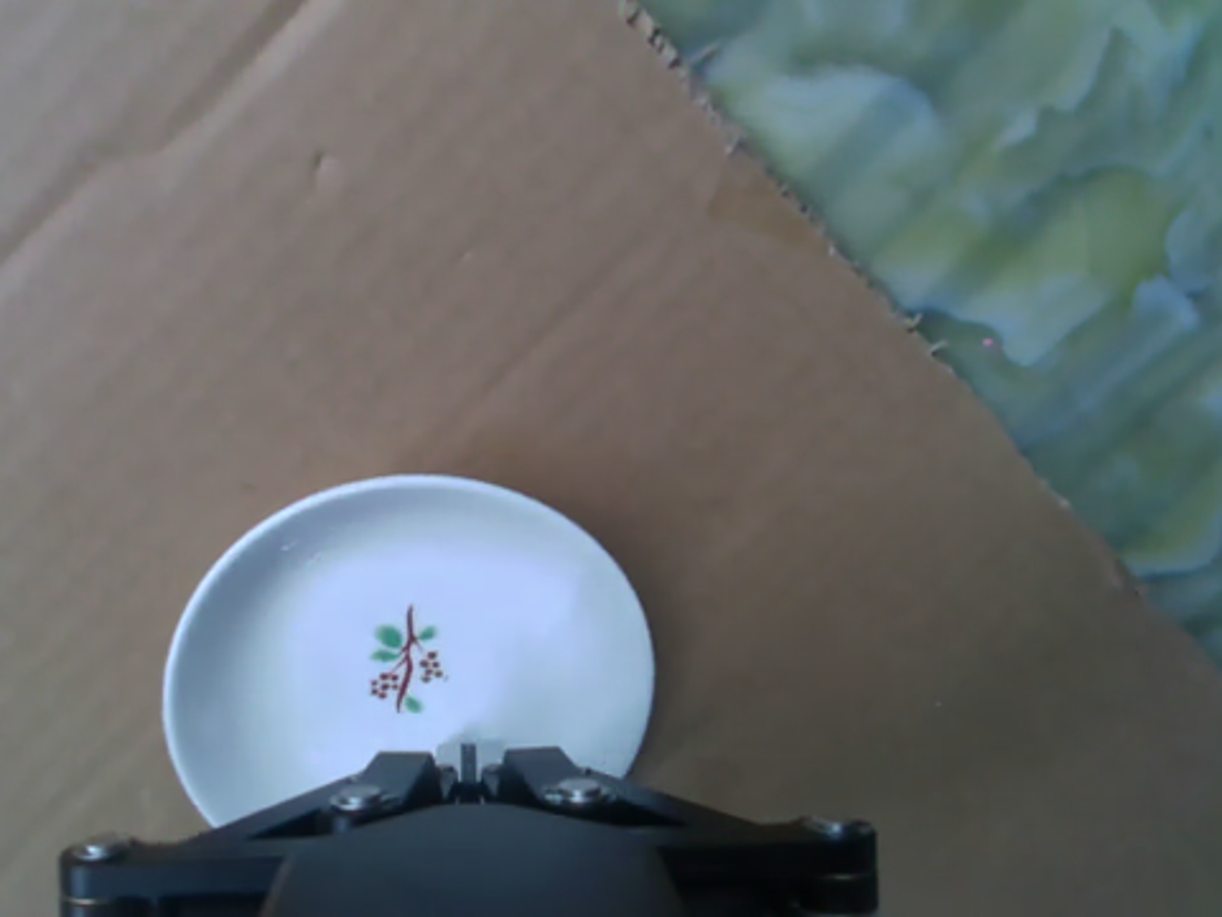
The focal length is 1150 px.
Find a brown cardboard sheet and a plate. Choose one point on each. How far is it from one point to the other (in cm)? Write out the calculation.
Brown cardboard sheet: pixel (436, 266), depth ≈ 22.9 cm
Plate: pixel (413, 622), depth ≈ 23.9 cm
Offset in the image plane ≈ 7.3 cm
Depth offset = 23.9 - 22.9 = 1.0 cm
Straight-line distance = sqrt(offset in the image plane^2 + depth offset^2) = sqrt(7.3^2 + 1.0^2) = 7.4 cm
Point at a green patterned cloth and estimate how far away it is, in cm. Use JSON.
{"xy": [1034, 149], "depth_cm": 24.4}
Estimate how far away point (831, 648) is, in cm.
27.3
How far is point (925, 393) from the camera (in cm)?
25.4
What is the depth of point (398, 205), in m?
0.22
